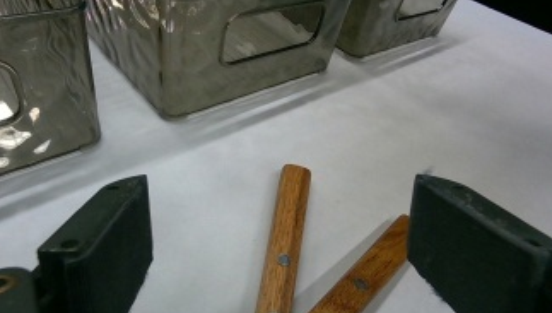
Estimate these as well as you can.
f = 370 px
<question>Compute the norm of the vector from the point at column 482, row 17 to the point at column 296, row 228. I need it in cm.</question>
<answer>Around 44.6 centimetres.</answer>
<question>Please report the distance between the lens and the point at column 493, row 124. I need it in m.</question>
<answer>It's 0.301 metres away.</answer>
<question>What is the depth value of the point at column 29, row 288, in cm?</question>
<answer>I'd say 5.8 centimetres.</answer>
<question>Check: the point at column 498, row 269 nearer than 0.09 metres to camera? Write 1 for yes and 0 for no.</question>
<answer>1</answer>
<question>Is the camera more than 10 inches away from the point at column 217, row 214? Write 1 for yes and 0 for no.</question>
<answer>0</answer>
